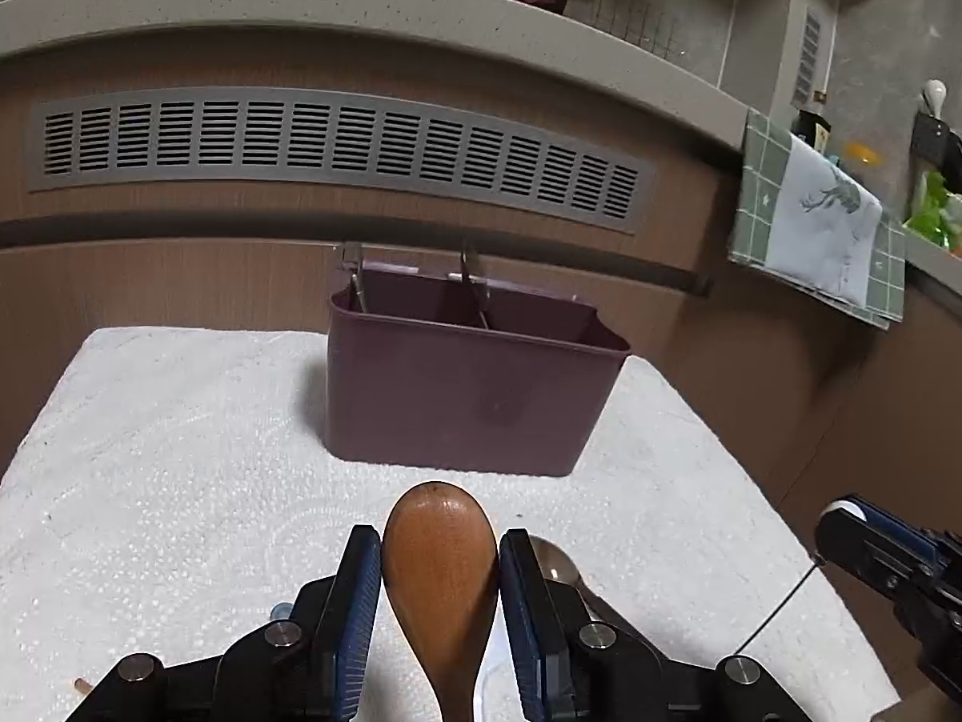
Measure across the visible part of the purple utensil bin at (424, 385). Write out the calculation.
True span ≈ 17.7 cm
Opposite edges: (327, 360), (612, 386)
Span in pixels = √((612 - 327)² + (386 - 360)²) = 286 px
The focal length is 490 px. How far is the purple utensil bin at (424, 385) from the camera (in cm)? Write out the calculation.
Depth = focal length · true span / span in pixels = 490 · 17.7 / 286 = 30.3 cm
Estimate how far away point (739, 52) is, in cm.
78.7
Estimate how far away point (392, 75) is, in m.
0.33
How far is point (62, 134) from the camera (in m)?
0.27
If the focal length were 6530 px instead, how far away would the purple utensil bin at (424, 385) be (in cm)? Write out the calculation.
Depth = focal length · true span / span in pixels = 6530 · 17.7 / 286 = 404.1 cm
